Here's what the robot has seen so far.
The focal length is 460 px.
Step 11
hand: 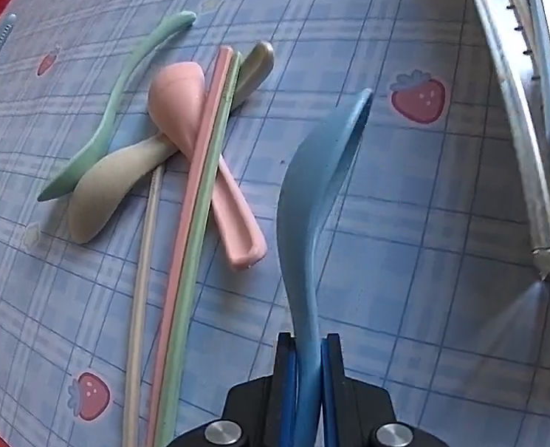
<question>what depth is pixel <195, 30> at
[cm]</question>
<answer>27.5cm</answer>
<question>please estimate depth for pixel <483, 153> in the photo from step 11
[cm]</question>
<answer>16.9cm</answer>
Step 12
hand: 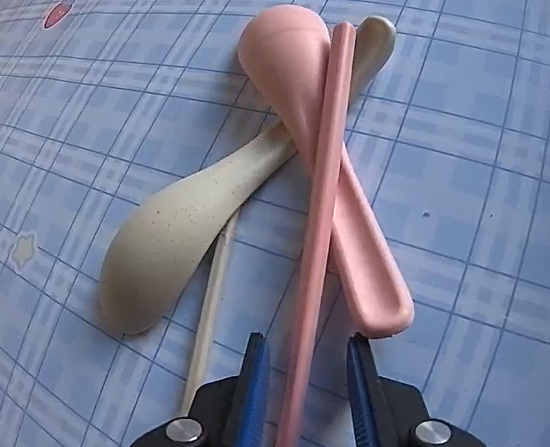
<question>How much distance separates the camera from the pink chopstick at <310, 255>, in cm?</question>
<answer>12.8cm</answer>
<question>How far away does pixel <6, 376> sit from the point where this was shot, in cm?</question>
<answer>17.2cm</answer>
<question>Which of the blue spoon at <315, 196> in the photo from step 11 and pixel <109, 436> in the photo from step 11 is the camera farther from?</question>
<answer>pixel <109, 436> in the photo from step 11</answer>
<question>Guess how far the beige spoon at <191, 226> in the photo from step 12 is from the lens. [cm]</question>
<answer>14.9cm</answer>
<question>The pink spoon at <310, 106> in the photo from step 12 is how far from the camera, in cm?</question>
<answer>14.4cm</answer>
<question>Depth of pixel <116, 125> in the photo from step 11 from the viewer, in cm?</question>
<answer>27.0cm</answer>
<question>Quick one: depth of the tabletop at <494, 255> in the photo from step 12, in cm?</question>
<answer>12.8cm</answer>
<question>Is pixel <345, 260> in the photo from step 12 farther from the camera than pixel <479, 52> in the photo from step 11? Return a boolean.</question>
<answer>false</answer>
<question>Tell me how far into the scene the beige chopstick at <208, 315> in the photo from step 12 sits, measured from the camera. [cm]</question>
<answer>14.7cm</answer>
